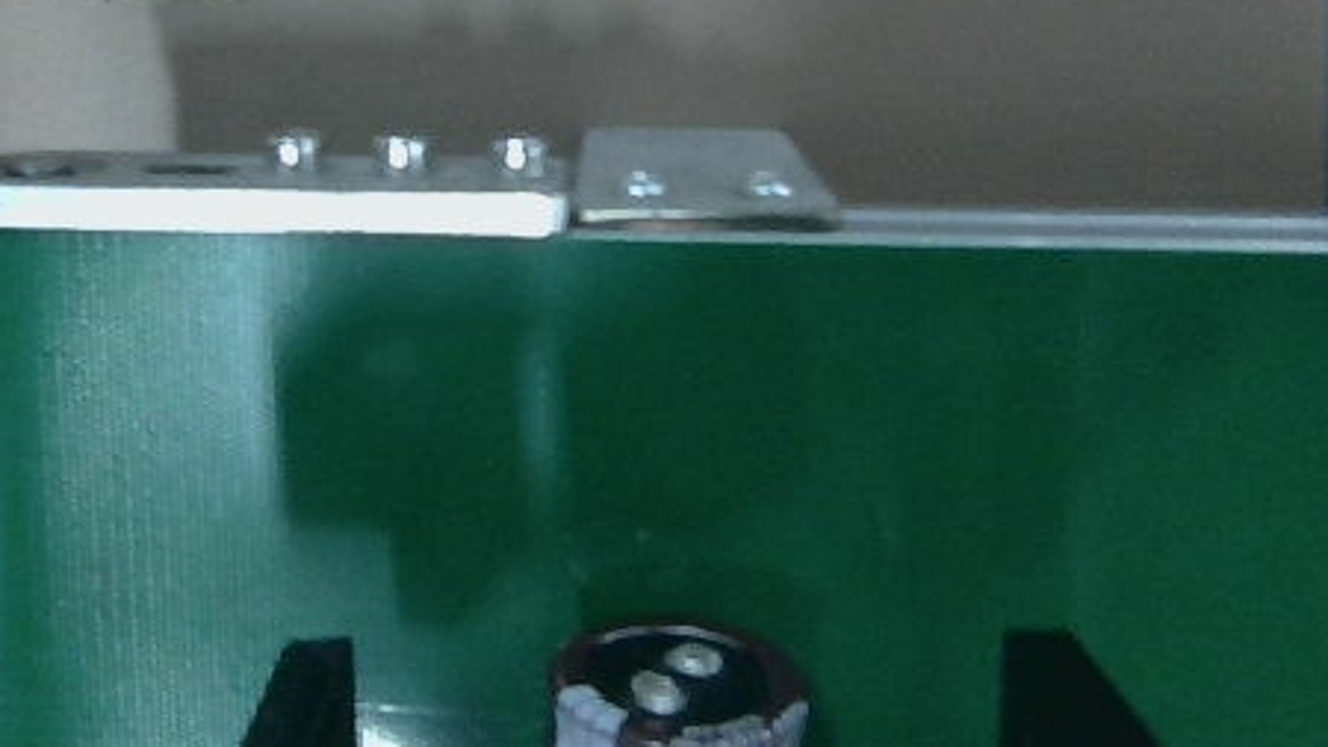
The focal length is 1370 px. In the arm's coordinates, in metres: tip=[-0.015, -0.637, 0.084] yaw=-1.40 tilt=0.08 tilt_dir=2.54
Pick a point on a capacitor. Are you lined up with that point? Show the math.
Capacitor: pixel (680, 713)
Spot straight below the gripper: (670, 666)
Error right in the image ≈ 0.001 m
Error up in the image ≈ -0.004 m
Image right, in the arm's axes = (cos(yaw), sin(yaw)) = (cos(-1.40), sin(-1.40)) = (0.170, -0.985)
Image up, in the arm's axes = (-sin(yaw), cos(yaw)) = (0.985, 0.170)
Move = error right * image right + error up * image up = 0.001 * (0.170, -0.985) + (-0.004) * (0.985, 0.170) = (-0.004, -0.002) m
Target = tip + move = (-0.015, -0.637) + (-0.004, -0.002) = (-0.019, -0.639) m
Distance to move = sqrt((-0.004)^2 + (-0.002)^2) = 0.004 m
Lined up (within 0.02 m)? 0.004 < 0.02, so yes
